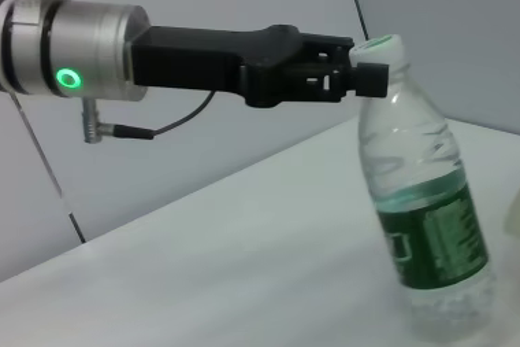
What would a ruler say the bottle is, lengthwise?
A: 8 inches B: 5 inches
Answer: A
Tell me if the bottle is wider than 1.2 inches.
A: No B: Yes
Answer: B
